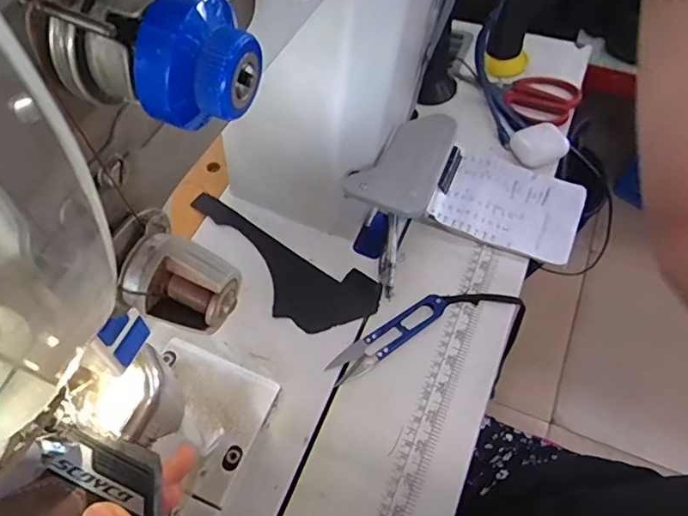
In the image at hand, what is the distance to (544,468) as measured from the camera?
1.850 ft

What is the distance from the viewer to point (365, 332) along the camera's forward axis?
1.515ft

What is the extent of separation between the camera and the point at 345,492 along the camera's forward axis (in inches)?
15.44

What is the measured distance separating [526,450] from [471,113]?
0.40 metres

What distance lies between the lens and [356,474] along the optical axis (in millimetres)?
399

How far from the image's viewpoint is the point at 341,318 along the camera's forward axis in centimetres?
46.5

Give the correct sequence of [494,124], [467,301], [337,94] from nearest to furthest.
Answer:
1. [337,94]
2. [467,301]
3. [494,124]

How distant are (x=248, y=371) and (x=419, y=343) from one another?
149 millimetres

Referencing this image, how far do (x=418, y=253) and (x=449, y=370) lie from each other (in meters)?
0.12

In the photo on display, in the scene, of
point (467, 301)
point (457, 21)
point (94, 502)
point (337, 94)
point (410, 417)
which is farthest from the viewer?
point (457, 21)

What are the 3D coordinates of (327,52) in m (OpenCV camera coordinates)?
(-0.010, -0.131, 0.334)

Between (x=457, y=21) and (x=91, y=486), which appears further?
(x=457, y=21)

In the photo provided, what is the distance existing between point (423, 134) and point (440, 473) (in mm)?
282

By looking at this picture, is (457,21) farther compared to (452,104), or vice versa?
(457,21)

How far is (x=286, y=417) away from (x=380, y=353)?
0.10 m

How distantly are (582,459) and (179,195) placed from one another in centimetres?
52.6

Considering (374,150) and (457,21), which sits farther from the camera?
(457,21)

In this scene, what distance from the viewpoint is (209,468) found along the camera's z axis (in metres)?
0.39

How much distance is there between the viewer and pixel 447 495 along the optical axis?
1.275ft

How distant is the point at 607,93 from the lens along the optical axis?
2.737 feet

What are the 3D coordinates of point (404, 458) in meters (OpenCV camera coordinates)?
(0.048, 0.157, 0.405)

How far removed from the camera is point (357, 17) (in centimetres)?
30.2

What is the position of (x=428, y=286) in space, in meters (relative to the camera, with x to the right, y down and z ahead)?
(0.079, 0.027, 0.488)
